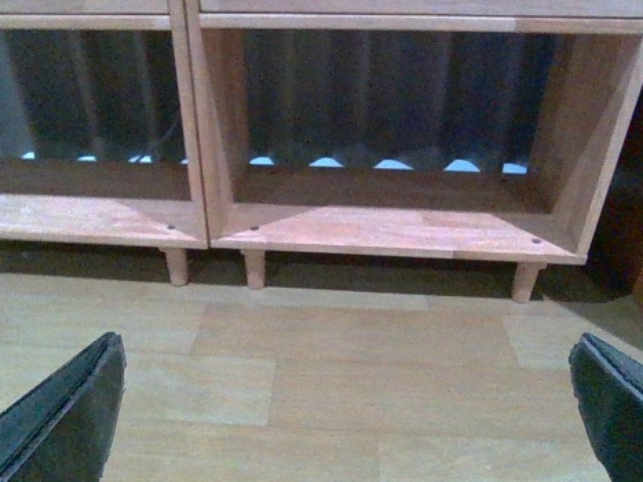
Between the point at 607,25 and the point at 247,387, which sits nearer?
the point at 607,25

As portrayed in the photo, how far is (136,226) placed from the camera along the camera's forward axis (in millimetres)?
956

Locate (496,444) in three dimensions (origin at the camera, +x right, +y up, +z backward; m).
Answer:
(0.233, -0.272, -0.745)

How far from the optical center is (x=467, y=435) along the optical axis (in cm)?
75.4

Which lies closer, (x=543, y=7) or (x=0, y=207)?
(x=543, y=7)

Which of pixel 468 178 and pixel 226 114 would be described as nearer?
pixel 226 114

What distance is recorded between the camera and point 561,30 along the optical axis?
685 millimetres

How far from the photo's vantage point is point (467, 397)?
811 millimetres

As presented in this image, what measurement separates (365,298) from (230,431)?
1.162ft

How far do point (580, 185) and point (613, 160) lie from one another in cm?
8.6

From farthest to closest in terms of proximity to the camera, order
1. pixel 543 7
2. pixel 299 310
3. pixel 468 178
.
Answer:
pixel 468 178
pixel 299 310
pixel 543 7

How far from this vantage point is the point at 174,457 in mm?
713

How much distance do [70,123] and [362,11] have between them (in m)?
0.713

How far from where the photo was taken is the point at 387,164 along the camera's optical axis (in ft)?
3.775

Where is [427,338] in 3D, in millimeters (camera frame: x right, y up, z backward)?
(173, -159, -912)

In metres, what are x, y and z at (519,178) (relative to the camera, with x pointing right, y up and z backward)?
(0.392, 0.125, -1.100)

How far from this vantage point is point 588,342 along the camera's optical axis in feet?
0.324

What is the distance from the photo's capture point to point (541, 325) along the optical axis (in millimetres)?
943

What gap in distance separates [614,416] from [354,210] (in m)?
0.925

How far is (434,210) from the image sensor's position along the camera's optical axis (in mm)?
1013

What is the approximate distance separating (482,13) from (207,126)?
1.339 feet

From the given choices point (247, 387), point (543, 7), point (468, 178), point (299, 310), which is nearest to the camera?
point (543, 7)

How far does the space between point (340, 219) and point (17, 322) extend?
59.0 centimetres
